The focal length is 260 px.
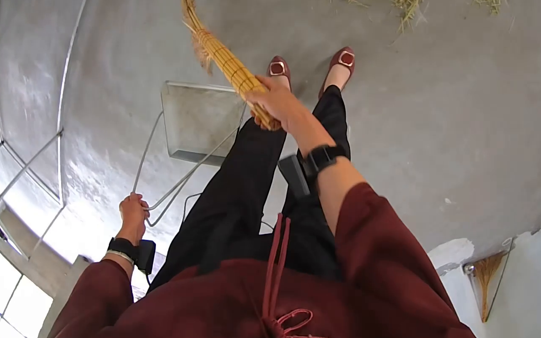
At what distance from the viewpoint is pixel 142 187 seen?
60.03 inches

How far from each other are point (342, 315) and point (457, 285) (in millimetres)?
2458

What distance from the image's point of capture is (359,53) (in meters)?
0.828

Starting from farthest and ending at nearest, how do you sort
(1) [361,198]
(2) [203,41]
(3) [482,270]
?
(3) [482,270] → (2) [203,41] → (1) [361,198]

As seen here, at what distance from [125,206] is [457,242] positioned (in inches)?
82.54

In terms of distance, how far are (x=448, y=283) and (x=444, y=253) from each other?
1.385 ft

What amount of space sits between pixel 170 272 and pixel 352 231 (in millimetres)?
329

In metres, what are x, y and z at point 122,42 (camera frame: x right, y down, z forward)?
(-0.678, -0.548, 0.931)

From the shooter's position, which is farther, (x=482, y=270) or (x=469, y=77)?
(x=482, y=270)

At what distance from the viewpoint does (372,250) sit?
0.282 metres

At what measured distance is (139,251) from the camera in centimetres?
45.5

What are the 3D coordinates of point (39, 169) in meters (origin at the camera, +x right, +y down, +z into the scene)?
(-2.254, 0.097, 1.772)

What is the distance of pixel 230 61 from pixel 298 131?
0.242m

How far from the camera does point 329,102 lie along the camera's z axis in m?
0.814

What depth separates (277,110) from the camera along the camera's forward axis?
430mm

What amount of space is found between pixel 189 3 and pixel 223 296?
793 mm

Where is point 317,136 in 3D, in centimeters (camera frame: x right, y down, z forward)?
(7.3, -5.0, 39.3)

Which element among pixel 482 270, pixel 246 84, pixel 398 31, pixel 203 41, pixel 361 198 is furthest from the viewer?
pixel 482 270

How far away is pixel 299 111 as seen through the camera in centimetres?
40.7

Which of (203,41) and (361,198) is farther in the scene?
(203,41)

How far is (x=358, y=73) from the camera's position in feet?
2.871

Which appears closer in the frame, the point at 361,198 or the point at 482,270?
the point at 361,198

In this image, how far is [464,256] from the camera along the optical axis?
65.48 inches
